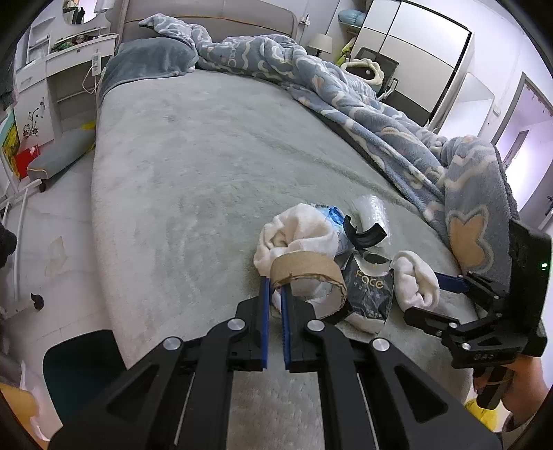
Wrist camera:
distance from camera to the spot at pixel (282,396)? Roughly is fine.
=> That's 0.11 m.
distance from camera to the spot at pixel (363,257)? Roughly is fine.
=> That's 0.19 m.
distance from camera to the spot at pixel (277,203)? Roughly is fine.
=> That's 0.24 m.
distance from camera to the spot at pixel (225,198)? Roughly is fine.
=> That's 0.23 m.
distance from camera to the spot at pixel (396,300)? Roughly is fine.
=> That's 0.19 m.
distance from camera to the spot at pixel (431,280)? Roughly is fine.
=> That's 0.16 m.
